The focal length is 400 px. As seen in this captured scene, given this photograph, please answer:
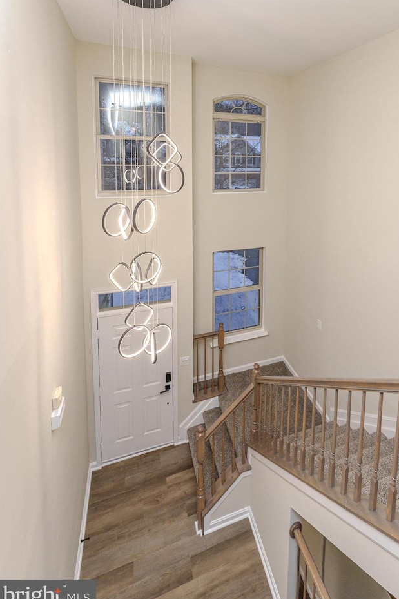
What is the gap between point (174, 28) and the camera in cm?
410

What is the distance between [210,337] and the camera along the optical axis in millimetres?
6225

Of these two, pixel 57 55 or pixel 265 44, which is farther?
pixel 265 44

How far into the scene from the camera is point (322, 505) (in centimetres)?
316

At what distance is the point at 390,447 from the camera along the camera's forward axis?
4062 millimetres

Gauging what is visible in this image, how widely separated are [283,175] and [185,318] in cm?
275

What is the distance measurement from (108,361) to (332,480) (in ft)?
10.7

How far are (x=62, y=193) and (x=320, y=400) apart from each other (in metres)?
4.43

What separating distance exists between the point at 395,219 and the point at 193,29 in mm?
2884

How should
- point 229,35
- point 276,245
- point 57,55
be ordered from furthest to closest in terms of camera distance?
1. point 276,245
2. point 229,35
3. point 57,55

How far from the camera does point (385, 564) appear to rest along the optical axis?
261cm

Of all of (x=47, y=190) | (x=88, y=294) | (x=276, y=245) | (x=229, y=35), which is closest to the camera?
(x=47, y=190)

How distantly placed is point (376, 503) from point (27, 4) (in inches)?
151

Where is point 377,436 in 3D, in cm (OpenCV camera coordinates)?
(117, 90, 258)

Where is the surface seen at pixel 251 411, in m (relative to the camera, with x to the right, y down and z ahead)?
(0.75, 1.62, 5.72)

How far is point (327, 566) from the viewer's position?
207 inches

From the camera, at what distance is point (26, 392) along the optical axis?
2.15 m

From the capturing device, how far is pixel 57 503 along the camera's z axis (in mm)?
3060

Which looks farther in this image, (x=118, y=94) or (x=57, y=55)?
(x=118, y=94)

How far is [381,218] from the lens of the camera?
433 cm

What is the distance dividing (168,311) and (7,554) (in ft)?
12.8

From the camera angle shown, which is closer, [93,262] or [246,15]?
[246,15]

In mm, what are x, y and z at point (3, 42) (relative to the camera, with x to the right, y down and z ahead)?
(-905, -1186, 1841)
